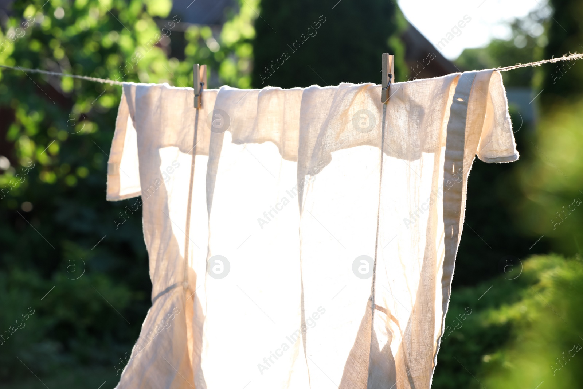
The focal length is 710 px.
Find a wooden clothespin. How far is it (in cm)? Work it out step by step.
Position in the image: (387, 76)
Endpoints: (384, 102), (388, 53)
Size in the image = sqrt((388 - 384)^2 + (102 - 53)^2) = 49 px
True size ≈ 6.6 cm
Distance from the camera = focal length * true size / size in the image = 710 * 6.6 / 49 = 95.6 cm
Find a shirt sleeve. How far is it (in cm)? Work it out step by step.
Position in the image: (124, 153)
Endpoints: (121, 199), (127, 84)
Size in the image = sqrt((127 - 121)^2 + (199 - 84)^2) = 115 px
True size ≈ 18.5 cm
Distance from the camera = focal length * true size / size in the image = 710 * 18.5 / 115 = 114.2 cm
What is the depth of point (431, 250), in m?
0.923
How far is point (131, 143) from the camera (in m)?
1.152
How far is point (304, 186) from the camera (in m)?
0.993
